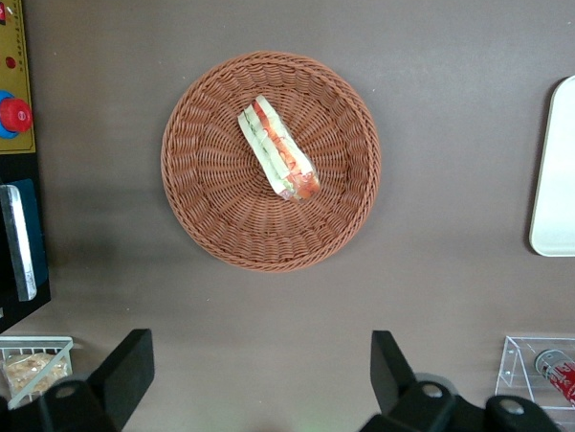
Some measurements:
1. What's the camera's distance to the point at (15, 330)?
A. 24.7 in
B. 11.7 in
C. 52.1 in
A.
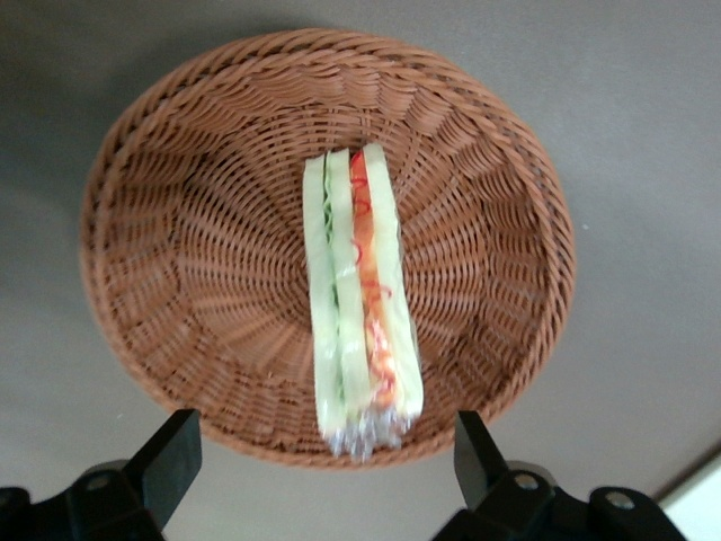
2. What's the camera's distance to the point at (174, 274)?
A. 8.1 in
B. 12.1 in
B.
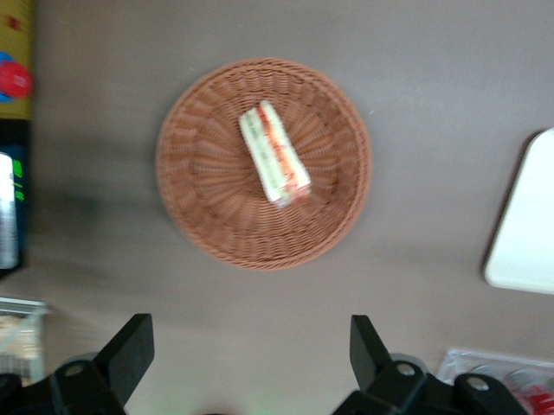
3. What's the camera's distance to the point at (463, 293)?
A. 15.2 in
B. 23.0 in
B.
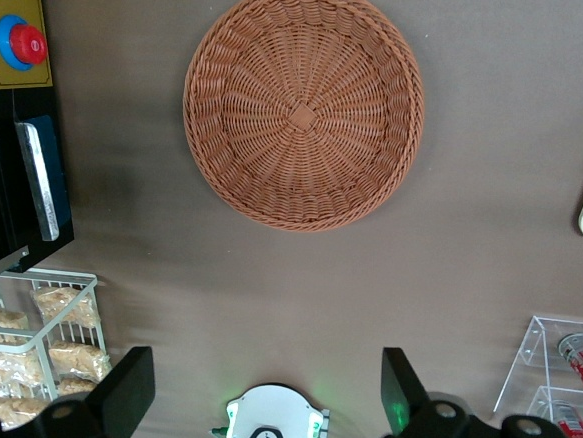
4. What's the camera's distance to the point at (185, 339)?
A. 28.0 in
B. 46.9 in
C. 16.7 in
A.
